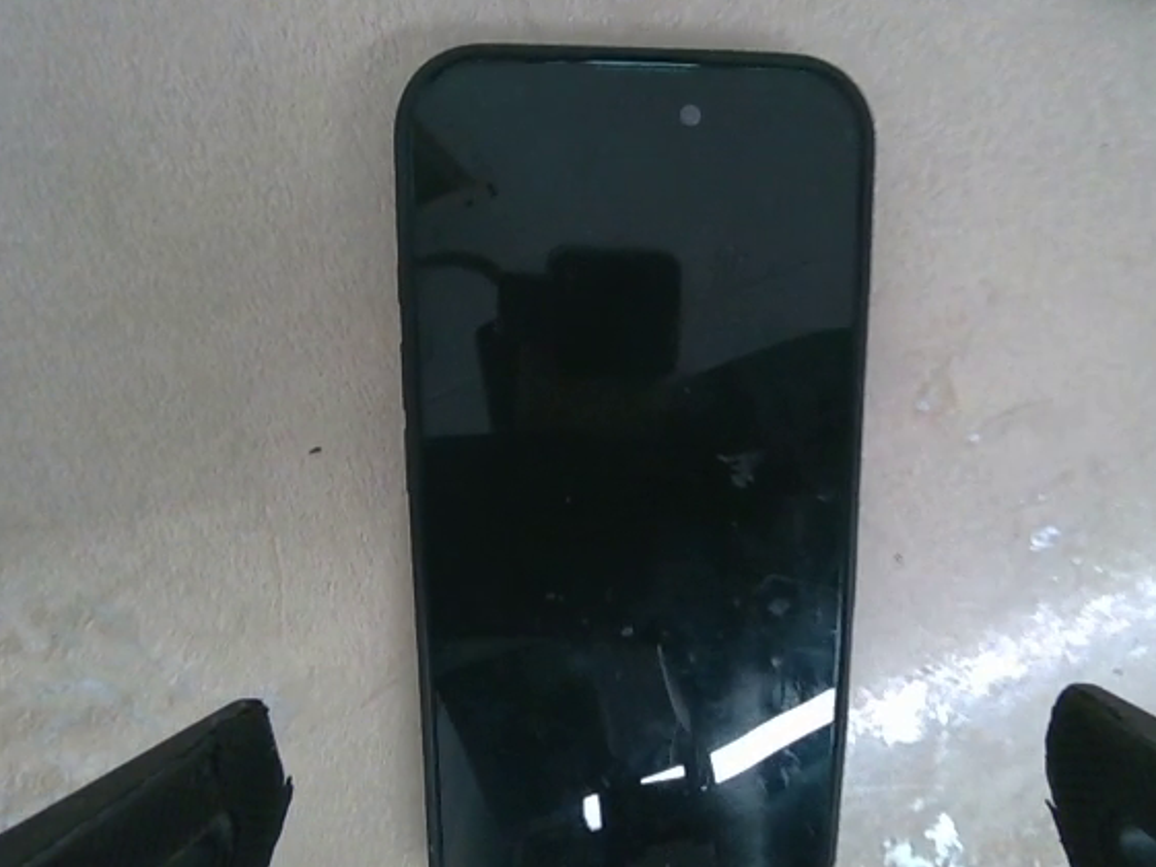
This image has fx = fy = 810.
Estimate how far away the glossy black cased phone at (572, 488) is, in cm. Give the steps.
True span ≈ 7.6 cm
Endpoints: (409, 488), (858, 488)
Span in the image = 858 - 409 = 449 px
Depth = focal length · true span / span in the image = 810 · 7.6 / 449 = 13.7 cm
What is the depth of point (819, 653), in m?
0.143
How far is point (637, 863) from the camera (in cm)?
14.6
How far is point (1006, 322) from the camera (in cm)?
14.3
